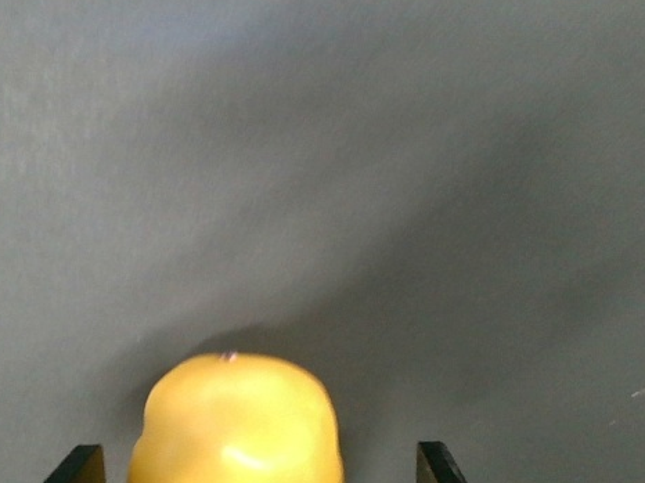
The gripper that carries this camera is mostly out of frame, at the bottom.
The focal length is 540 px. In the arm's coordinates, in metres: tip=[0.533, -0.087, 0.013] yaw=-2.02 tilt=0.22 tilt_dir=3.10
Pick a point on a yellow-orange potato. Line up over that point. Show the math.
Yellow-orange potato: pixel (238, 469)
Where the gripper would land: (262, 478)
Error right in the image ≈ -0.006 m
Error up in the image ≈ 0.019 m
Image right, in the arm's axes = (cos(yaw), sin(yaw)) = (cos(-2.02), sin(-2.02)) = (-0.434, -0.901)
Image up, in the arm's axes = (-sin(yaw), cos(yaw)) = (0.901, -0.434)
Move = error right × image right + error up × image up = -0.006 × (-0.434, -0.901) + 0.019 × (0.901, -0.434) = (0.020, -0.003) m
New position = tip + move = (0.533, -0.087) + (0.020, -0.003) = (0.553, -0.090) m
Distance to move = √(0.020² + (-0.003)²) = 0.02022 m
Already lined up (within 0.02 m)? 0.02022 ≥ 0.02, so no
